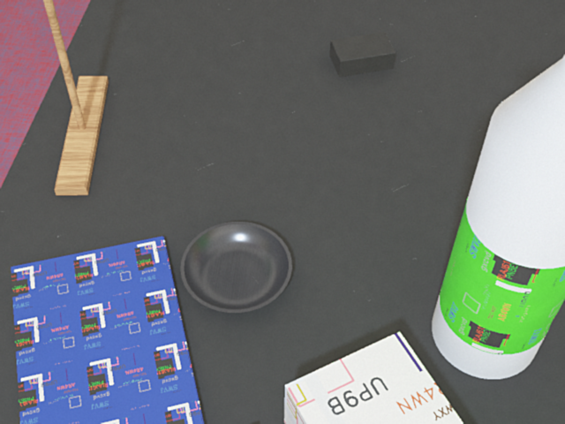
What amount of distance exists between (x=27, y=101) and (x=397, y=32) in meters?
1.494

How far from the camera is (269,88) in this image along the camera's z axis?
33.44 inches

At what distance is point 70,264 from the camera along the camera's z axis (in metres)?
0.690

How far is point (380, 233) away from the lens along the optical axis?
2.383 ft

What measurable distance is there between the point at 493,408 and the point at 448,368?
0.047 m

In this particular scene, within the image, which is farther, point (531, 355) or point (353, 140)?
point (353, 140)

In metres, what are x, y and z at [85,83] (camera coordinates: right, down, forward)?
(-0.209, -0.136, 0.835)

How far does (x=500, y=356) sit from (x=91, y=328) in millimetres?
328

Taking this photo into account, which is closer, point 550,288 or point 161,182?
point 550,288

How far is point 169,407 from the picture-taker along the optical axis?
606 millimetres

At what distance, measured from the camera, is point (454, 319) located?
23.81 inches

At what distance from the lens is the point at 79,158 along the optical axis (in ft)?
2.515

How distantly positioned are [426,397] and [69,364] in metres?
0.282

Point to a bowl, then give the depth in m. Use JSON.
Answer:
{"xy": [236, 267], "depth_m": 0.696}

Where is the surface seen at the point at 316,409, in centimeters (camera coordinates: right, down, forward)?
(2.4, 13.7, 54.8)

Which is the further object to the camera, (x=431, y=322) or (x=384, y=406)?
(x=431, y=322)

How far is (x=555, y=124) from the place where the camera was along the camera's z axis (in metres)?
0.444

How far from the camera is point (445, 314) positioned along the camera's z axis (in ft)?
2.025
